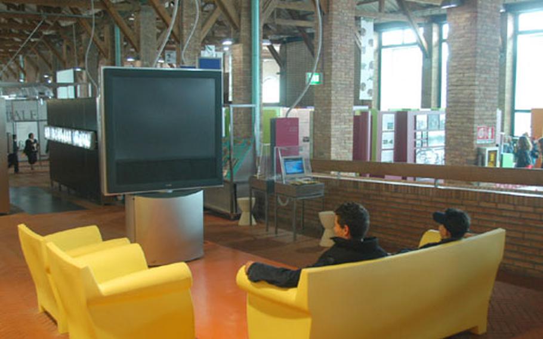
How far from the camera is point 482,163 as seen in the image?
34.4 ft

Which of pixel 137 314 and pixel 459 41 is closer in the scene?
pixel 137 314

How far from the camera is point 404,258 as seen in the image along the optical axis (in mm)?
3713

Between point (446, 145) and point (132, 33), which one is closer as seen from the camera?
point (446, 145)

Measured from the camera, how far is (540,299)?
521 cm

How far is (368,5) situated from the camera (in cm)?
2102

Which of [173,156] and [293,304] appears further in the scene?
[173,156]

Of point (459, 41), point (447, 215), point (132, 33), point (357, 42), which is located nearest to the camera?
point (447, 215)

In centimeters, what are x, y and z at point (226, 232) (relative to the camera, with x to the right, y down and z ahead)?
(-65, 91, 823)

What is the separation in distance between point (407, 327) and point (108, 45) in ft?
56.3

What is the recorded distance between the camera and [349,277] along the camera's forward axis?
3.47 metres

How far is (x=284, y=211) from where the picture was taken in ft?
29.3

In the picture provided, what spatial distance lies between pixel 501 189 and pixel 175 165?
384 centimetres

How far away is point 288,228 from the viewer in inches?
336

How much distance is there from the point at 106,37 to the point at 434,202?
15.2m

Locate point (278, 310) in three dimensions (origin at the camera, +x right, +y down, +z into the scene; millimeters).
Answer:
(48, 912, 3678)

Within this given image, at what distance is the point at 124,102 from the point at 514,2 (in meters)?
15.2

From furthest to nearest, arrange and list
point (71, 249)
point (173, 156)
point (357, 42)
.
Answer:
point (357, 42) → point (173, 156) → point (71, 249)

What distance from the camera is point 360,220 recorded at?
3678mm

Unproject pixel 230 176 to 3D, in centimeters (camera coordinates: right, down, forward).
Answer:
(-66, 11, 906)

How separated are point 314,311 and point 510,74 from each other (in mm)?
16524

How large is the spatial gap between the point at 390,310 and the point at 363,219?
632 millimetres

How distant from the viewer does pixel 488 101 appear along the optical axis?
34.7 ft
